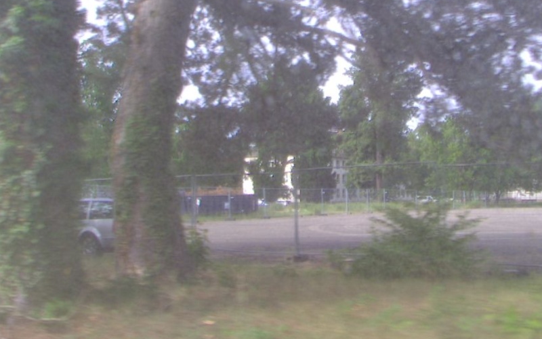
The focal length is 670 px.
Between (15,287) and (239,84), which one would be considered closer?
(15,287)

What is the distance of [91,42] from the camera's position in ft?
24.7

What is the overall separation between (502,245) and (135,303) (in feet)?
47.4

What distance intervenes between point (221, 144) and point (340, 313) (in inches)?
398

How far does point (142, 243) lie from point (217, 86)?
825 centimetres

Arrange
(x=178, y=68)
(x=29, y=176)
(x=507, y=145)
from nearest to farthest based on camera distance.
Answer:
(x=29, y=176) → (x=178, y=68) → (x=507, y=145)

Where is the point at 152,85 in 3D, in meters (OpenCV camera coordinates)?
(-1.51, -1.02, 8.79)

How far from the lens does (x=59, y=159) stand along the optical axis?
6.29 meters

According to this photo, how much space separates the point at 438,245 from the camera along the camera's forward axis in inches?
391

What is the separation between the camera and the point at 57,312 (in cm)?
597

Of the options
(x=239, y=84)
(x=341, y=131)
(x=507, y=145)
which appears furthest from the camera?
(x=341, y=131)

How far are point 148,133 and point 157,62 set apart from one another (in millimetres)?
996

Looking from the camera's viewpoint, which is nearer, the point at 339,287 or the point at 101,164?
the point at 101,164

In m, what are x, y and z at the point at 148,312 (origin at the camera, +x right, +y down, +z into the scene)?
(-1.13, 1.28, 6.21)

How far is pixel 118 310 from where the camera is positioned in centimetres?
622

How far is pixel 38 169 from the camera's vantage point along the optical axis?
19.8ft

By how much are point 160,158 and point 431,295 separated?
369cm

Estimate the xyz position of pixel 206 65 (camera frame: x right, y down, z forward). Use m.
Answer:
(-1.69, -2.65, 18.08)

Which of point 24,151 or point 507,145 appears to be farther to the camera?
point 507,145

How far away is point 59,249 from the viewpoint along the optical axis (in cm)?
623

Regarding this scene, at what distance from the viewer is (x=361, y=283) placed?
9.15m

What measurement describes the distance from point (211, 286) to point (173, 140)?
1869mm

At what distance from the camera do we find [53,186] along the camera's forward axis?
6.21m
